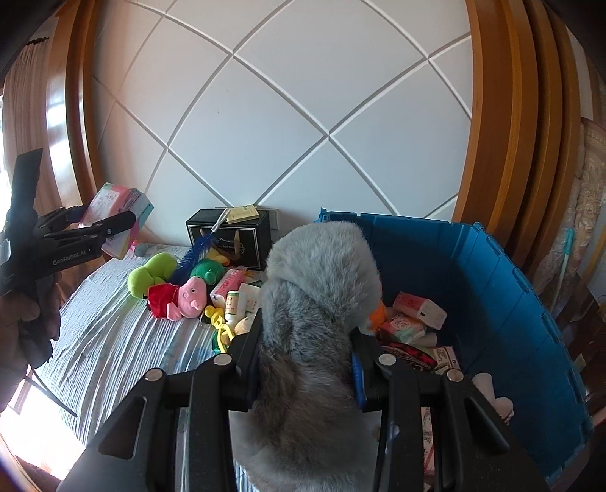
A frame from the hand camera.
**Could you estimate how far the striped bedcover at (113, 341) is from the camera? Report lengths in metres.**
0.514m.

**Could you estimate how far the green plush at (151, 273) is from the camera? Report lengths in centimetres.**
66.6cm.

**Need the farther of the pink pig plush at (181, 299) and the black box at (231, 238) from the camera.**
The black box.

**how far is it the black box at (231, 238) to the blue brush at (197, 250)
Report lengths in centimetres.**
11.9cm.

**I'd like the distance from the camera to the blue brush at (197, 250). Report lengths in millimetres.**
689mm.

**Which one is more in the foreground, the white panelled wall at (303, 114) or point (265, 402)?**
Point (265, 402).

